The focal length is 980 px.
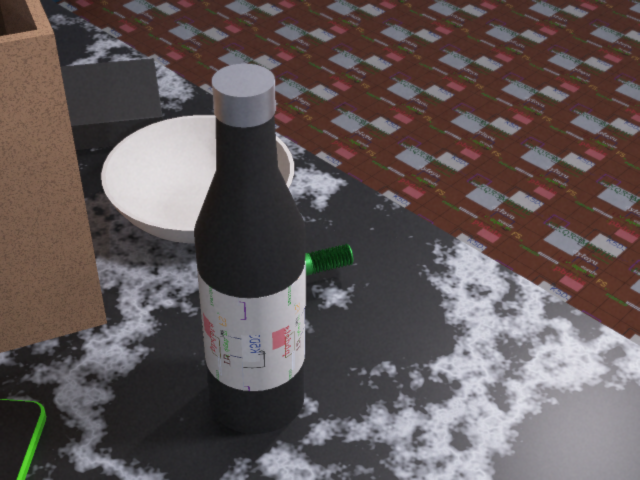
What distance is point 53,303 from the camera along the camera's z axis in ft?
2.084

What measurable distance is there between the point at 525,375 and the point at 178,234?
0.832 ft

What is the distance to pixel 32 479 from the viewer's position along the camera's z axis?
569 mm

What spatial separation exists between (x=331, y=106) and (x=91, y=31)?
150.6cm

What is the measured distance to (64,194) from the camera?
1.925ft

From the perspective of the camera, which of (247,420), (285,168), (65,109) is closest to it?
(65,109)

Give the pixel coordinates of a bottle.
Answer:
[251, 263]

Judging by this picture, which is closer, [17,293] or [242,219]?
[242,219]

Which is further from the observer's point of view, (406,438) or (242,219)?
(406,438)

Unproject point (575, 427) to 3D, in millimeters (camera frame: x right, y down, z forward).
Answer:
(157, 115, 603)

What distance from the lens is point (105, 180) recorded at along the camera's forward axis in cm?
71.7

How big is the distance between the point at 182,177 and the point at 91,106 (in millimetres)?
109

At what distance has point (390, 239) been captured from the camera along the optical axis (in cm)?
73.5

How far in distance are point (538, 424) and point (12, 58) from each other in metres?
0.374

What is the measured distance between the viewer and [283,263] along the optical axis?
1.684ft

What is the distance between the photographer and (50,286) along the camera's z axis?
2.052 feet

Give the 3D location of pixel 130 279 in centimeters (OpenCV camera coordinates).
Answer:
(-13.5, 2.8, 69.8)

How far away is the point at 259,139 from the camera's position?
47.5 centimetres
